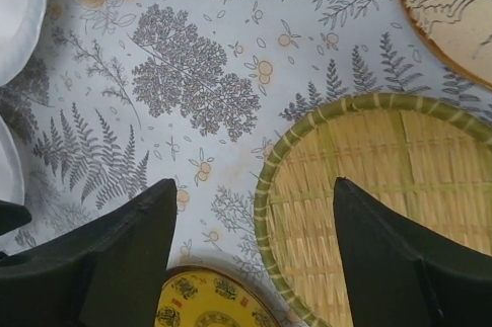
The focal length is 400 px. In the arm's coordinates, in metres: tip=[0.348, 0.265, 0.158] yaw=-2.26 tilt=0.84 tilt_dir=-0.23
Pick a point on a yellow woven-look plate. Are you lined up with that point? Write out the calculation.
Yellow woven-look plate: at (423, 155)
Going straight down, the gripper lands at: (338, 144)
Offset right in the image: about 0.050 m
Offset up in the image: about -0.004 m
Image right, in the arm's axes = (cos(yaw), sin(yaw)) = (cos(-2.26), sin(-2.26)) = (-0.636, -0.772)
Image up, in the arm's axes = (-sin(yaw), cos(yaw)) = (0.772, -0.636)
Move = offset right * image right + offset up * image up = 0.050 * (-0.636, -0.772) + (-0.004) * (0.772, -0.636) = (-0.035, -0.036) m
Target = tip + move = (0.348, 0.265) + (-0.035, -0.036) = (0.313, 0.229) m
Distance to move = sqrt((-0.035)^2 + (-0.036)^2) = 0.050 m
Lined up (within 0.02 m)? 0.050 >= 0.02, so no
